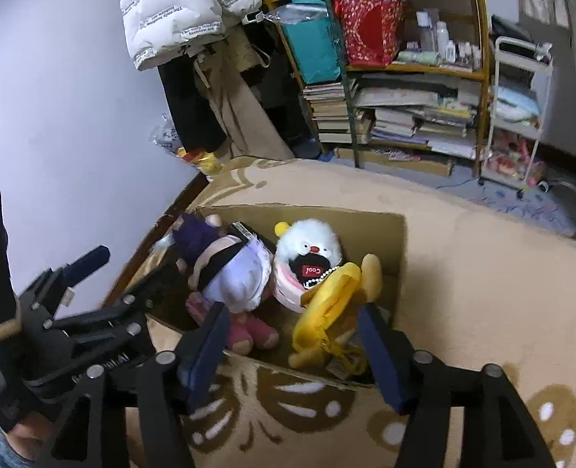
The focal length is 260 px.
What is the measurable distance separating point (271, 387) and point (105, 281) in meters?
1.172

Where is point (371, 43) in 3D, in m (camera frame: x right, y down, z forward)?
(0.259, -0.609, 0.616)

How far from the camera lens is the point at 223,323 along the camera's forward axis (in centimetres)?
10.1

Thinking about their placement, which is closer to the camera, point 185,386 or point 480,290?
point 185,386

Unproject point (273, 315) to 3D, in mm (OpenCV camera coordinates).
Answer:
(-18, 98, 298)

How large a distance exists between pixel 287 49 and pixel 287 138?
439 millimetres

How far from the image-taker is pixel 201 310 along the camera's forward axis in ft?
0.775

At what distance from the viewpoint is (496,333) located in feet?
0.650

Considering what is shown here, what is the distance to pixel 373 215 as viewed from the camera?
0.211 meters

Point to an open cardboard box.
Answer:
[395, 256]

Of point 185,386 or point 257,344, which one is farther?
point 257,344

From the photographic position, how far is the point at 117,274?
3.519ft

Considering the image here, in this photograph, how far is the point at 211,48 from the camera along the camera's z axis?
722 millimetres

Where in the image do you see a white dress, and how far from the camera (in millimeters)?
[233, 273], 228 millimeters

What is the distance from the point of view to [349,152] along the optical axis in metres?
1.046

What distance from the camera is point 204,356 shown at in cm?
7.7

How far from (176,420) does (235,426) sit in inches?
10.29

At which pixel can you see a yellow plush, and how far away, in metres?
(332, 302), 0.173 metres

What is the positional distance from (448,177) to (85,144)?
1.483 meters
